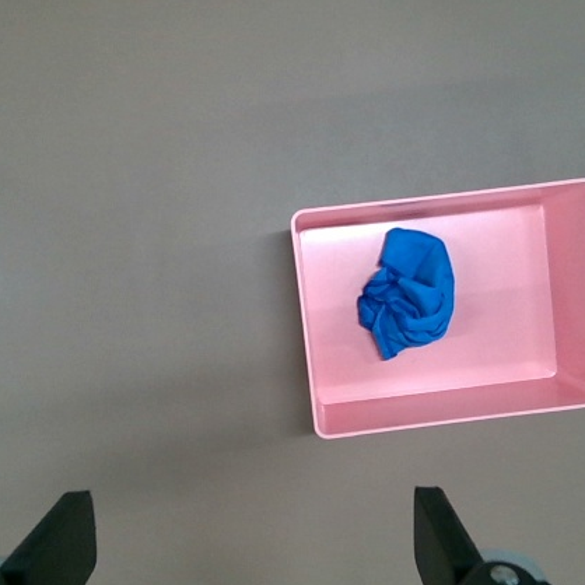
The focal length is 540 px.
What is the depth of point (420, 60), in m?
0.63
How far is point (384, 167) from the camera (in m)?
0.64
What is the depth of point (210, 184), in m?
0.64
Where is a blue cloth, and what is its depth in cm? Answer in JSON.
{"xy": [406, 302], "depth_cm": 60.8}
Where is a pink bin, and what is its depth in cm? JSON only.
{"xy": [525, 347], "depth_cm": 65.8}
